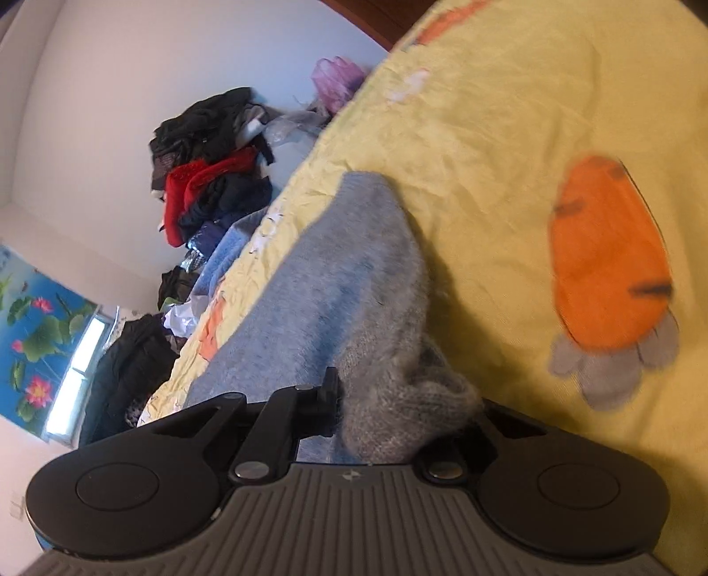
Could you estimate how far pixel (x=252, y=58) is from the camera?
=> 158.6 cm.
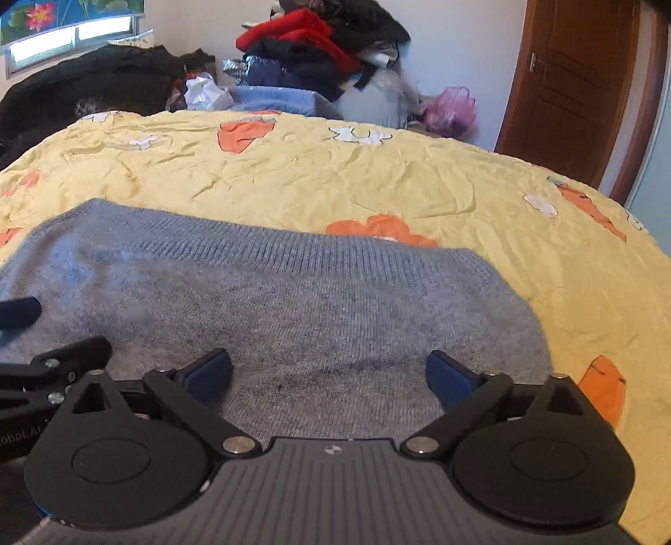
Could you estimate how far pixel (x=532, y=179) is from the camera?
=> 42.3 cm.
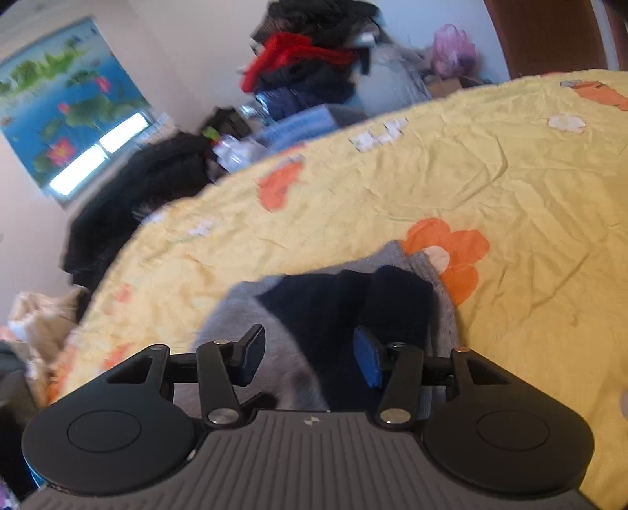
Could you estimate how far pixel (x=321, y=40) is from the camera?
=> 127.4 cm.
